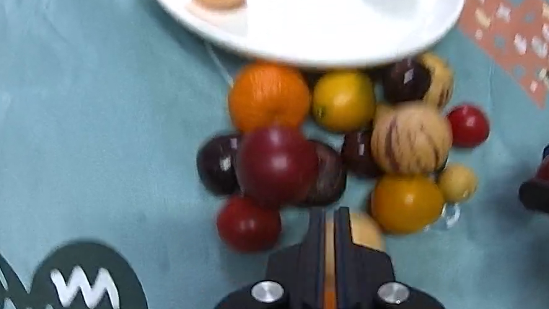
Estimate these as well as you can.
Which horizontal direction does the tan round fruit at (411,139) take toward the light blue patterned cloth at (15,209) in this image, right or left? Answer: left
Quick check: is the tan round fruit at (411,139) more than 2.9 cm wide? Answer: yes
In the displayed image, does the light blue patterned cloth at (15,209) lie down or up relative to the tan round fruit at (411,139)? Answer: down
